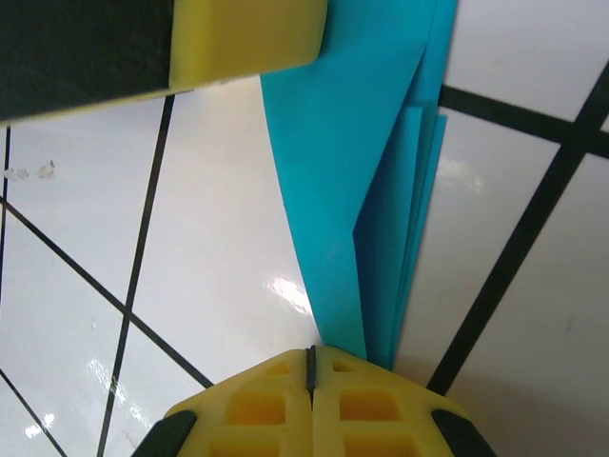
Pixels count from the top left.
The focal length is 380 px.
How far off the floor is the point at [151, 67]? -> 4.3 centimeters
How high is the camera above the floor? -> 7.9 centimeters
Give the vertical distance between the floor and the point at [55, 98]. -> 5.2 centimeters
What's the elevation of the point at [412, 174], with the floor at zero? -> 0.0 centimeters
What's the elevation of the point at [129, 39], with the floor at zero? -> 4.5 centimeters
